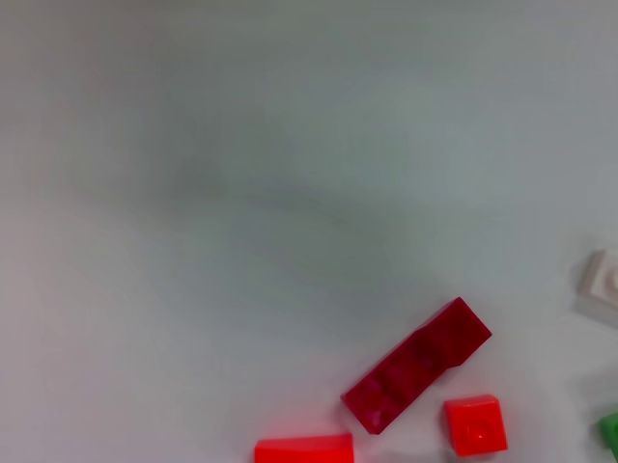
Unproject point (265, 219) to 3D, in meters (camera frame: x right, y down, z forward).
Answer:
(-0.013, -0.005, 0.204)

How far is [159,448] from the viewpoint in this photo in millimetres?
197

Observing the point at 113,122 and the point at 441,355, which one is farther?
the point at 113,122

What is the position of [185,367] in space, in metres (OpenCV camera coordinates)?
(-0.040, 0.045, 0.200)

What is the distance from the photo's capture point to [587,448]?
190 mm

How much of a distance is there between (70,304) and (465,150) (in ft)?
0.478

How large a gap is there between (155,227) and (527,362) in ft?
0.436

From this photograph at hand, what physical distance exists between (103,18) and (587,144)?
0.175 metres

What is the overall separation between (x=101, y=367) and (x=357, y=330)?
8.8 cm

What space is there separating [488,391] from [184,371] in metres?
0.100

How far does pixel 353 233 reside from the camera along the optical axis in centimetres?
20.1

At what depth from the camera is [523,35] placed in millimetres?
205

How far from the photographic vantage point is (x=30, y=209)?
0.689ft

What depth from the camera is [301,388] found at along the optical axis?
0.646ft

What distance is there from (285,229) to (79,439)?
0.324 ft

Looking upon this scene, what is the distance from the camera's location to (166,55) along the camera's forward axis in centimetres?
21.3

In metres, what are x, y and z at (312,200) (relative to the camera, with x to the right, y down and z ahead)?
(0.003, -0.012, 0.204)

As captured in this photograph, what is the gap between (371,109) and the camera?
0.675 feet

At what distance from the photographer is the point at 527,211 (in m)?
0.199
